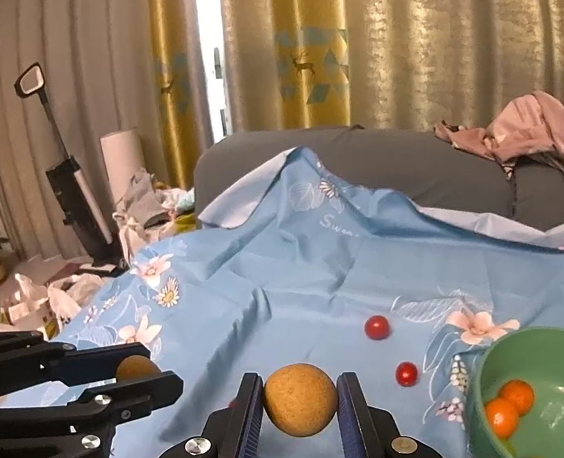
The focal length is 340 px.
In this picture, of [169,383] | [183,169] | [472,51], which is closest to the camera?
[169,383]

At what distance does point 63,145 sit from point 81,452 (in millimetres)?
1533

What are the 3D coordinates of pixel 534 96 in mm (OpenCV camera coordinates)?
(572, -351, 587)

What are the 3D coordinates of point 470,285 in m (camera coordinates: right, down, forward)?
(0.303, 0.081, 0.477)

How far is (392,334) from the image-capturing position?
406mm

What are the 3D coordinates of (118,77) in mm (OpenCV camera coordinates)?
(-694, -682, 1227)

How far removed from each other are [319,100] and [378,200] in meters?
0.60

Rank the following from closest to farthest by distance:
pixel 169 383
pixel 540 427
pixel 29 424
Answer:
pixel 29 424 → pixel 169 383 → pixel 540 427

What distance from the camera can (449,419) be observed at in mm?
243

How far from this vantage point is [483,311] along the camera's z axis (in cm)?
40.5

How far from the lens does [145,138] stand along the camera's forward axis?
134.8 cm

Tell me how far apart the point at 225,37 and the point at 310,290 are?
99.2 centimetres

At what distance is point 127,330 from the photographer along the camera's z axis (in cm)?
46.5

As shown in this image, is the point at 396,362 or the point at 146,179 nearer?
the point at 396,362

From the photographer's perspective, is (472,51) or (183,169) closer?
(472,51)

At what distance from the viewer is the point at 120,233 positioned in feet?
2.78

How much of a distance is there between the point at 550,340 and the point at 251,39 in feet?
3.93

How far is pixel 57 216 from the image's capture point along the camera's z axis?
66.03 inches

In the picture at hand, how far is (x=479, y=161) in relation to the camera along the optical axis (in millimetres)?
634

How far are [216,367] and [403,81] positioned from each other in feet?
3.40

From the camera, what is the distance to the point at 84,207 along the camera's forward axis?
132.3cm

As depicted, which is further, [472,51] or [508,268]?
[472,51]

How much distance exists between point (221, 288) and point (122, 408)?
0.40 m
